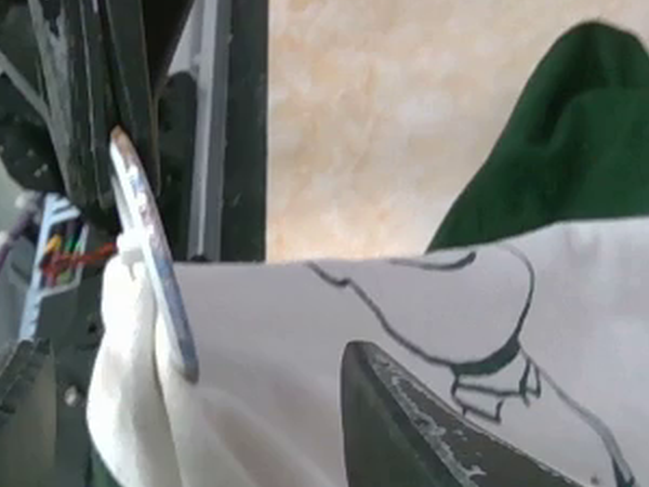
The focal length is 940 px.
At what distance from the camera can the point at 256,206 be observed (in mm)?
554

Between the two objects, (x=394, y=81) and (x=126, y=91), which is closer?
(x=126, y=91)

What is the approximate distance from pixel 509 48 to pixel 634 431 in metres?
0.24

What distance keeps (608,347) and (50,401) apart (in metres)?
0.28

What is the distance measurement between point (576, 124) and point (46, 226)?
34.5 centimetres

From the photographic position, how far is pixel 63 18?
0.15m

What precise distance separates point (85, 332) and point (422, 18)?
275 millimetres

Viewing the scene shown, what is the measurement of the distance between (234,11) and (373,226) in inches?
9.39

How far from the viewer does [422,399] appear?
11.9 centimetres

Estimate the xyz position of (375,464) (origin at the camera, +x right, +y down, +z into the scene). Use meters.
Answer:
(0.006, 0.027, 0.115)

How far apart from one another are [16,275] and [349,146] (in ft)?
0.78

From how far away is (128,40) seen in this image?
15.3cm

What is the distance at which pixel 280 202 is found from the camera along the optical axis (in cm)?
54.1

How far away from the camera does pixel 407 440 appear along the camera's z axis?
0.10 meters

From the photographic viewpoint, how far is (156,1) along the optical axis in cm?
19.7

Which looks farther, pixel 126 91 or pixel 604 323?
pixel 604 323

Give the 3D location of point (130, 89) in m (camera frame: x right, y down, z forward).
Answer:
(-0.032, -0.026, 0.153)

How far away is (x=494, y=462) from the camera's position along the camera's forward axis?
9.8 cm

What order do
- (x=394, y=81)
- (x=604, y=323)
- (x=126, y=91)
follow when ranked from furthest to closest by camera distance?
(x=394, y=81) → (x=604, y=323) → (x=126, y=91)

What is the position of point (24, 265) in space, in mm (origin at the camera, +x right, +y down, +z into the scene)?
(-198, 14, 599)

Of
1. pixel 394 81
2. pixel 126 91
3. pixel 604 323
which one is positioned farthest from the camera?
pixel 394 81

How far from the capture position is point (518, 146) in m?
0.45
